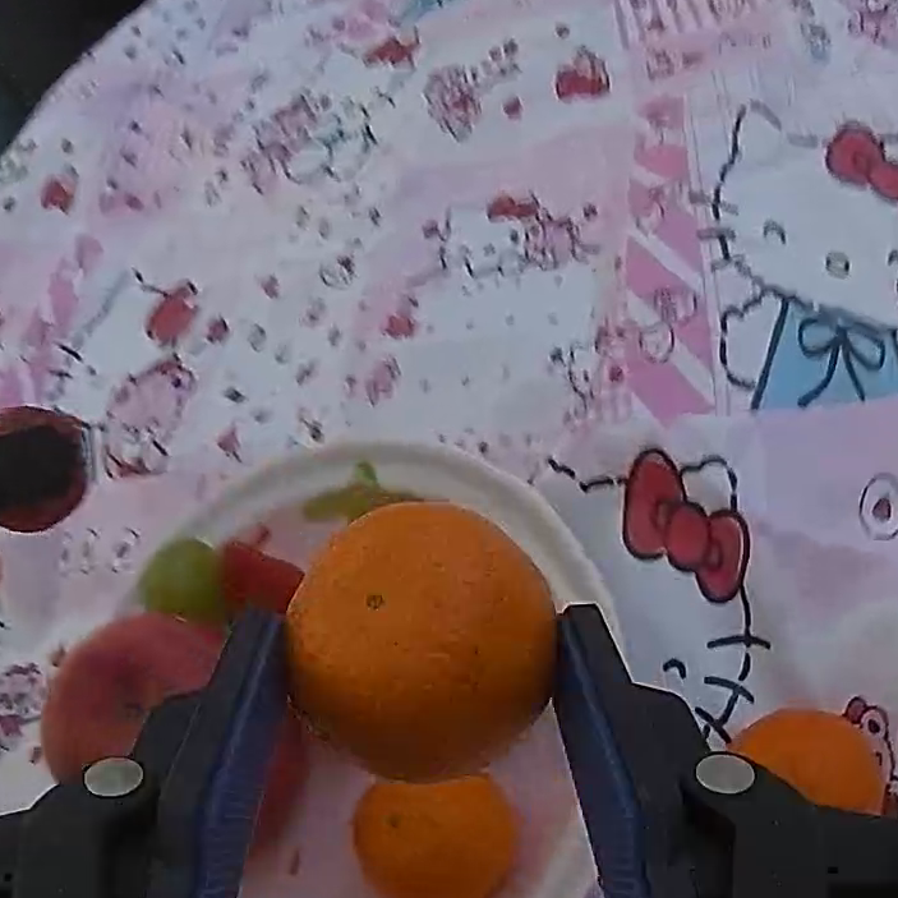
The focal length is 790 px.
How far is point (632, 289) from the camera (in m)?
0.258
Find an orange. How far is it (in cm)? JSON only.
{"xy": [418, 625], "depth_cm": 10.7}
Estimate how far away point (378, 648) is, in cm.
10.7
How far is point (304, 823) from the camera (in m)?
0.232
